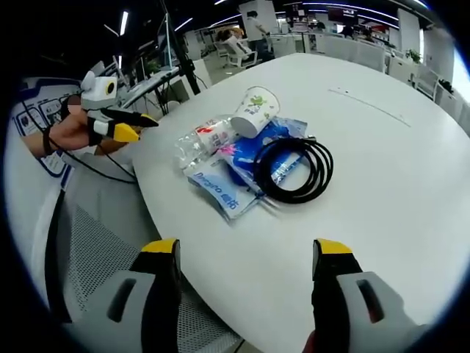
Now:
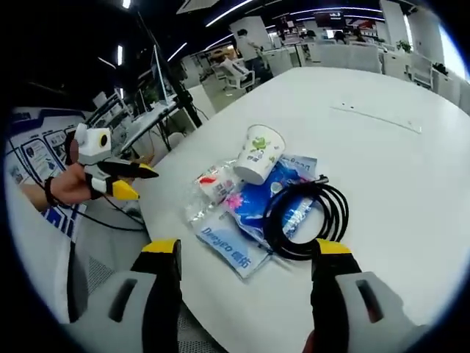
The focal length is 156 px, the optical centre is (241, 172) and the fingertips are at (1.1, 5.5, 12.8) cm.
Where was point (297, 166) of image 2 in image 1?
[288, 125]
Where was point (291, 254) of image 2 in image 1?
[279, 198]
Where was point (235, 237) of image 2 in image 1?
[225, 182]
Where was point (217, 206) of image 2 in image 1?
[209, 156]
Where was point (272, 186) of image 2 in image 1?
[264, 140]
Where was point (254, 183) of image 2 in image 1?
[248, 137]
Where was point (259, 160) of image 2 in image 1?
[255, 113]
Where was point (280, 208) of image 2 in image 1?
[269, 158]
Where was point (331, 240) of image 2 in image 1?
[316, 190]
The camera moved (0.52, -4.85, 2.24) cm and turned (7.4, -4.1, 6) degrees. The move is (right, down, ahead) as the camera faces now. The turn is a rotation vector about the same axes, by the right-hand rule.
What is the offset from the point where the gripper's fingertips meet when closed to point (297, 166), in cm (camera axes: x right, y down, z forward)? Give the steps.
Same point in image 1: (288, 125)
Lens distortion: too large to triangulate
Depth ≈ 24.4 cm
Right of the camera ≈ 9.1 cm
Down from the camera ≈ -0.9 cm
From the fingertips = (right, down, depth) - fingertips = (9.1, -0.9, 24.4) - (1.1, 5.5, 12.8) = (8.0, -6.4, 11.6) cm
Is that point where the fingertips would close? no
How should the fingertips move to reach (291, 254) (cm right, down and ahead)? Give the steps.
Same point in image 1: (279, 198)
Lens distortion: too large to triangulate
Depth ≈ 16.3 cm
Right of the camera ≈ 6.1 cm
Down from the camera ≈ 9.9 cm
From the fingertips = (right, down, depth) - fingertips = (6.1, 9.9, 16.3) - (1.1, 5.5, 12.8) = (5.0, 4.4, 3.5) cm
Is that point where the fingertips would close? no
